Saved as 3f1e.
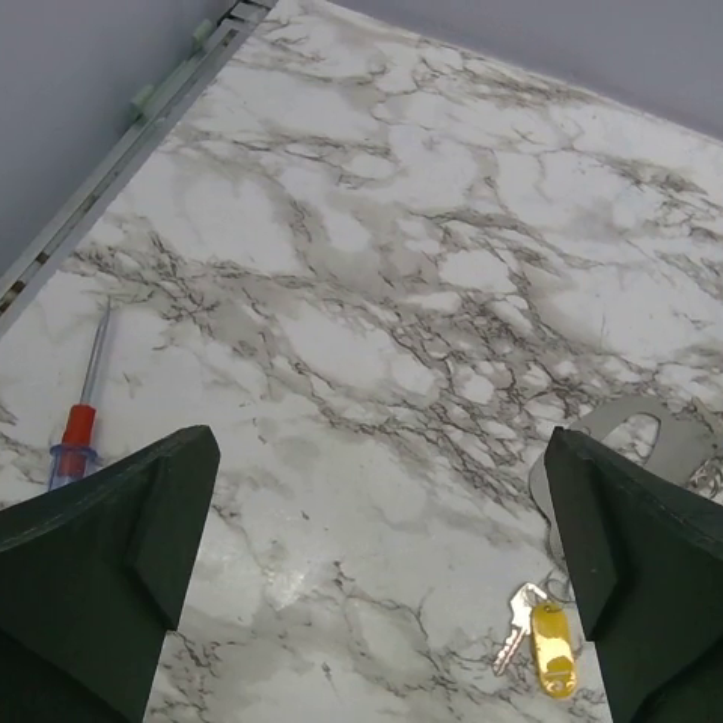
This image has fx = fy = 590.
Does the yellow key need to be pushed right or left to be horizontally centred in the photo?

Left.

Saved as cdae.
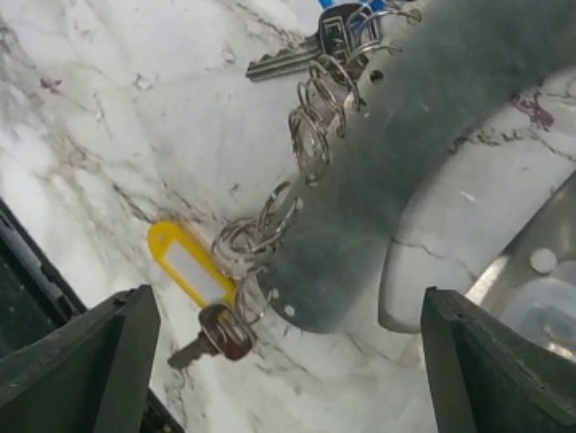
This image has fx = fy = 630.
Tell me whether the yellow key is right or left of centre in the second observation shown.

Left.

